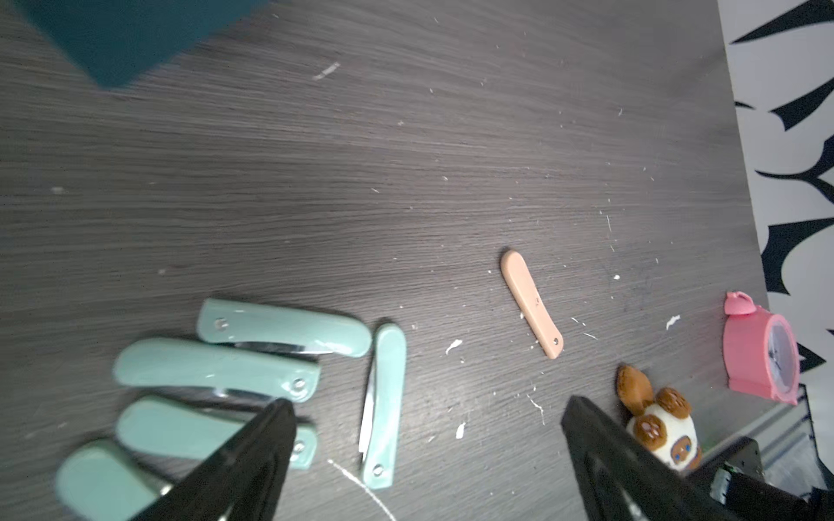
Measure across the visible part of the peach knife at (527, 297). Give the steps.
True size ≈ 10.3 cm
Edge pixels: (503, 249), (557, 356)
Size in pixels = √((557 − 503)² + (356 − 249)²) = 120 px
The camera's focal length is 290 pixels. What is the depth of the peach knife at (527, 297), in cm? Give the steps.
Depth = focal length × true size / size in pixels = 290 × 10.3 / 120 = 24.9 cm
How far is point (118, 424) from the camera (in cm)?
14.2
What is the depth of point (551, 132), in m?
0.30
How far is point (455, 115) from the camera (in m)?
0.25
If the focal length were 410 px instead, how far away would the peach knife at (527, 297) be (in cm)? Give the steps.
Depth = focal length × true size / size in pixels = 410 × 10.3 / 120 = 35.2 cm
